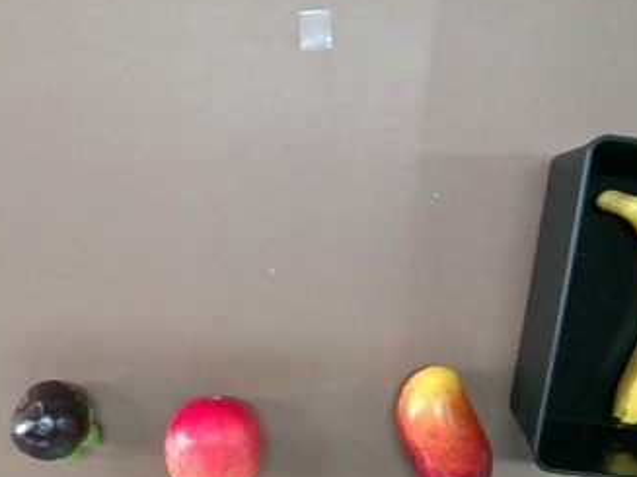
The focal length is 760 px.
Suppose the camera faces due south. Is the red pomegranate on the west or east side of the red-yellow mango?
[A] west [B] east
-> B
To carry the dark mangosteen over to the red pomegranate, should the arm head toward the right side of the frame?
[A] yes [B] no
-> A
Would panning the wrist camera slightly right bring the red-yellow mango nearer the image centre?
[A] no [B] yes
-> B
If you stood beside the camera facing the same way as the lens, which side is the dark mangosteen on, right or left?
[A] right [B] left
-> B
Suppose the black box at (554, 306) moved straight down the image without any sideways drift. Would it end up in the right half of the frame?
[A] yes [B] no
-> A
